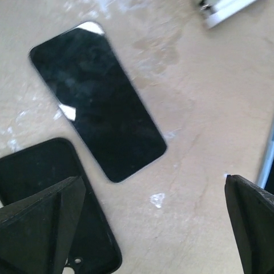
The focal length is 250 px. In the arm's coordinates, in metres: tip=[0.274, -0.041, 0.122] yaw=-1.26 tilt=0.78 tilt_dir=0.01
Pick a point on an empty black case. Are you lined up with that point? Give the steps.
Empty black case: at (30, 171)
Where the gripper would land if it went straight down: (131, 155)
Offset right in the picture ≈ -0.092 m
Offset up in the picture ≈ -0.011 m
Picture right, in the arm's axes = (cos(yaw), sin(yaw)) = (cos(-1.26), sin(-1.26)) = (0.306, -0.952)
Picture up, in the arm's axes = (-sin(yaw), cos(yaw)) = (0.952, 0.306)
Move = offset right × picture right + offset up × picture up = -0.092 × (0.306, -0.952) + (-0.011) × (0.952, 0.306) = (-0.039, 0.084) m
New position = tip + move = (0.274, -0.041) + (-0.039, 0.084) = (0.235, 0.043) m
Length of the move = √((-0.039)² + 0.084²) = 0.093 m
Lined up (within 0.02 m)? 0.093 ≥ 0.02, so no
